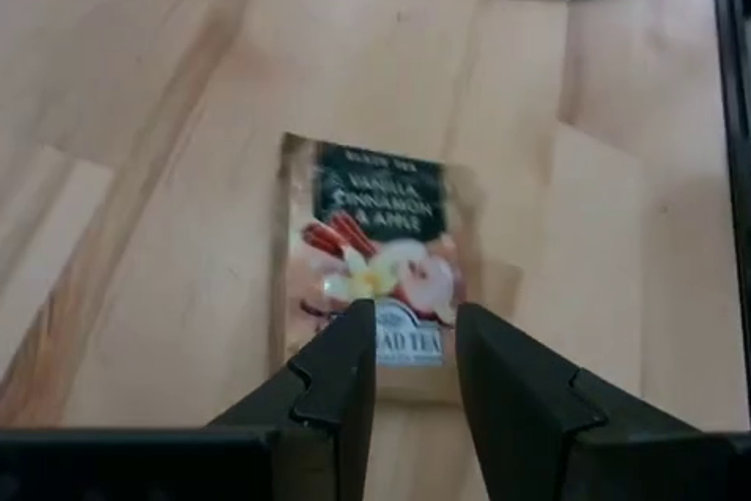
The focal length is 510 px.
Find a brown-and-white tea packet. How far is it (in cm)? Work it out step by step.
Pixel: (377, 240)
Endpoints: (274, 256), (473, 285)
Apparent span = √((473 − 274)² + (285 − 256)²) = 201 px
Physical span ≈ 6.1 cm
Distance = focal length × physical span / apparent span = 510 × 6.1 / 201 = 15.5 cm
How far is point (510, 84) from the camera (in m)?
0.20
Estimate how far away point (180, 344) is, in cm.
12.5
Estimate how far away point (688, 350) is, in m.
0.19
